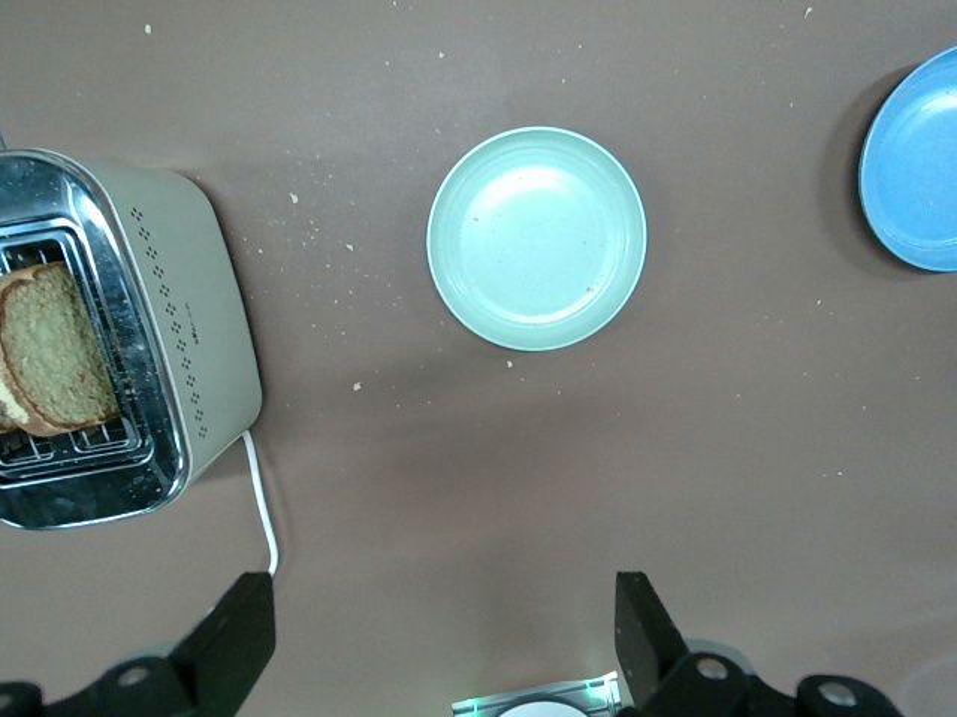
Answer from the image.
The estimated depth of the beige toaster at <186, 299> from the camera is 43.0 centimeters.
The width across the pale green plate at <537, 239> works out to 20.2 centimeters.
The blue plate at <915, 166> and the beige toaster at <186, 299> are 64.6 centimeters apart.
